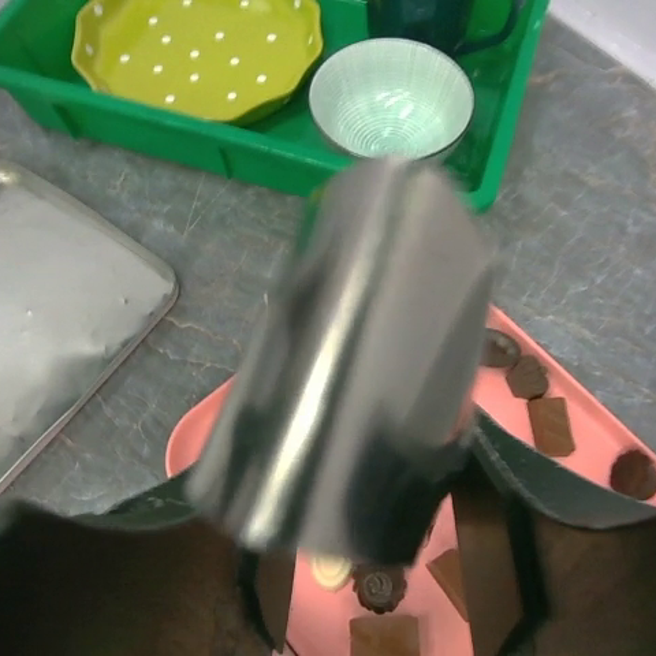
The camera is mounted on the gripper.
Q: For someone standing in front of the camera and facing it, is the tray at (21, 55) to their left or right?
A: right
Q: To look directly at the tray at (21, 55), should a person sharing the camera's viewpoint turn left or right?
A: left
